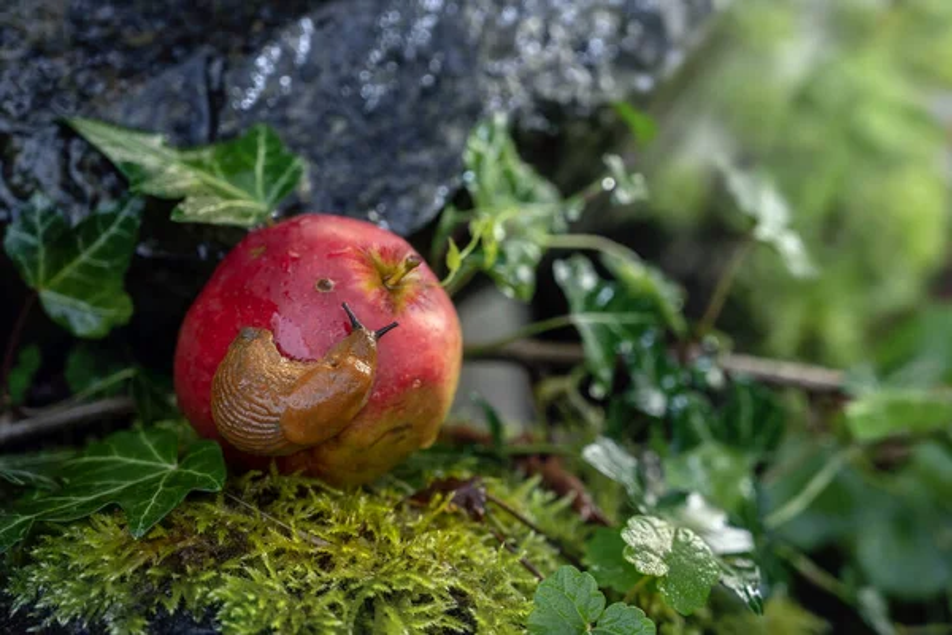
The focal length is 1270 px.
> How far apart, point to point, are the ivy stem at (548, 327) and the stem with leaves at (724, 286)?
About 6.7 cm.
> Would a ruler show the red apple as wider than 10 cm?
no
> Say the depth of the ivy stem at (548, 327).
About 36.6 cm from the camera.
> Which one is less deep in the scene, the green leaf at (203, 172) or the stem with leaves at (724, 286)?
The green leaf is nearer the lens.
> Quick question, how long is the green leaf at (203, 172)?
I'd say 6.0 cm.
